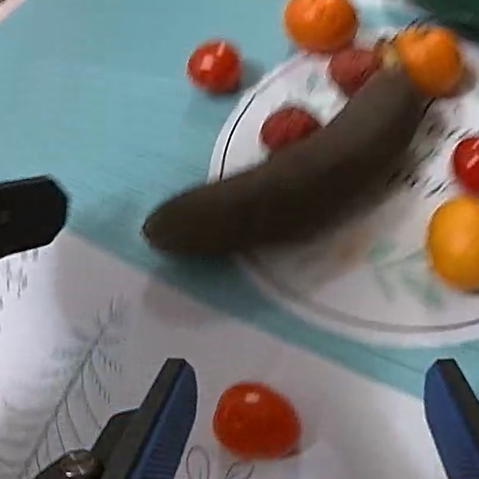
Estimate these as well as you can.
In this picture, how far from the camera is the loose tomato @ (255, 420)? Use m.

0.152 m from the camera.

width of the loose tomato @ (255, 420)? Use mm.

Maybe 31 mm.

